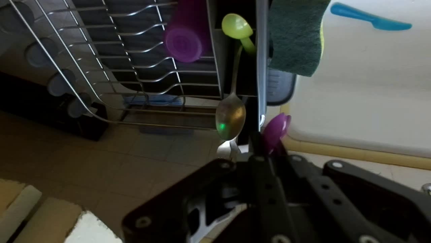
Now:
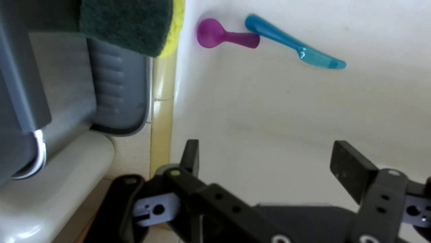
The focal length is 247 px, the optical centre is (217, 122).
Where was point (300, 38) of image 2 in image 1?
[373, 13]
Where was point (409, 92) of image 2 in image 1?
out of view
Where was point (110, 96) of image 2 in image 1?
[271, 87]
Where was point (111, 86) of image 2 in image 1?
[273, 83]
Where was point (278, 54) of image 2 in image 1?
[356, 26]
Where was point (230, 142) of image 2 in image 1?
[317, 90]
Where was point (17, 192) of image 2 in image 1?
hidden
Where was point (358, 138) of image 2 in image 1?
[420, 76]
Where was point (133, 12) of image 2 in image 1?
[301, 60]
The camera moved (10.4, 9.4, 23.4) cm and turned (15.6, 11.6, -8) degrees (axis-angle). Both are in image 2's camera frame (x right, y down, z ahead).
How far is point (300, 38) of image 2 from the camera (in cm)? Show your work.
Match in image 1: (373, 13)
Lens distortion: small
With the camera's turn undone = (373, 13) rotated by (-15.6, -11.6, 8) degrees = (310, 108)
Parallax in y = 108 - 38 = 70 px
Pixels from centre = 108 - 122 = -14 px
Depth = (focal length * move down - pixels from centre * move ahead) / parallax = (247 * 9.4 - (-14) * 23.4) / 70 = (2321.8 - (-327.6)) / 70 = 2649.4 / 70 = 37.8 cm
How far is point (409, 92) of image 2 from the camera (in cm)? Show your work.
Match in image 1: out of view, so can't triangulate
Estimated depth: about 39.4 cm
